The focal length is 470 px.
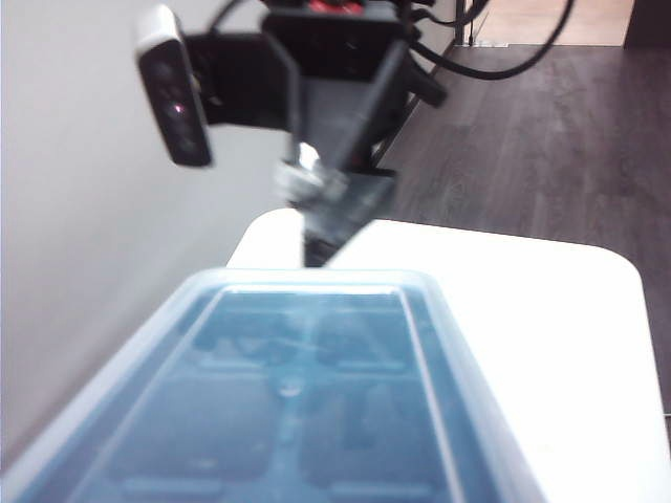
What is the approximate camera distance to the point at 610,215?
1.51m

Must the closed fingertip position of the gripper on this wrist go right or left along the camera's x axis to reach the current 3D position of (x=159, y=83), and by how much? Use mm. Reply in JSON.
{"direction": "left", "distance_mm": 80}

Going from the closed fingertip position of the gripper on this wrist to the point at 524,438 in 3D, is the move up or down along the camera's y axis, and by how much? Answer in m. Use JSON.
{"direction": "down", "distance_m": 0.107}

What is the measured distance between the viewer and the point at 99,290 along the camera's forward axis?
0.80 m

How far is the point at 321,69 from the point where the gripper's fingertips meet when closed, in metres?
0.16

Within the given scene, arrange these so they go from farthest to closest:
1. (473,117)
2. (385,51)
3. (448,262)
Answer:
(473,117), (448,262), (385,51)

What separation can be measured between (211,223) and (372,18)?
905 mm

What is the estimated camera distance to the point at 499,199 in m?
1.64

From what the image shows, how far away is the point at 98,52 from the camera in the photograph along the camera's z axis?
0.71m

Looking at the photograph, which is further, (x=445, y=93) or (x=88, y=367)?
(x=88, y=367)

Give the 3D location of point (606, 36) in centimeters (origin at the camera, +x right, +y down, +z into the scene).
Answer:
(144.4, -119.5, 263.1)

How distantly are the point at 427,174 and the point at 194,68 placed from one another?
163.2cm

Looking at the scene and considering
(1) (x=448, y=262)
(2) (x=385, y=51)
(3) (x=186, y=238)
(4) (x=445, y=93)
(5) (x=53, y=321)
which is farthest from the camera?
(3) (x=186, y=238)

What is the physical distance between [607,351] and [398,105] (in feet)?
1.08

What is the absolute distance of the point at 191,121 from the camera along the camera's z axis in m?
0.25

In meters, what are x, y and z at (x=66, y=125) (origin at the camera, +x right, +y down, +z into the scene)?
(-0.399, -0.183, 0.687)

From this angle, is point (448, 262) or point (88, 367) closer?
point (448, 262)

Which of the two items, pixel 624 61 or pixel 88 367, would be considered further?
pixel 624 61

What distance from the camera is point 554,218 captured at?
60.14 inches

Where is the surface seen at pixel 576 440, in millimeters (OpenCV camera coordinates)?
(178, 145, 369)

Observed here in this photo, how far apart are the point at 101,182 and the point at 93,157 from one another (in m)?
0.04

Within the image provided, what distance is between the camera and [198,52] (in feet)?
0.78

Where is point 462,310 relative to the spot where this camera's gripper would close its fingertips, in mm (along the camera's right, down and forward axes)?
(129, 21, 388)

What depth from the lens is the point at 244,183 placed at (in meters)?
1.13

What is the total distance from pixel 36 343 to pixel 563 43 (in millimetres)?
2886

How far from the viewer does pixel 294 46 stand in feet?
0.66

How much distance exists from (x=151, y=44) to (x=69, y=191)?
0.58 metres
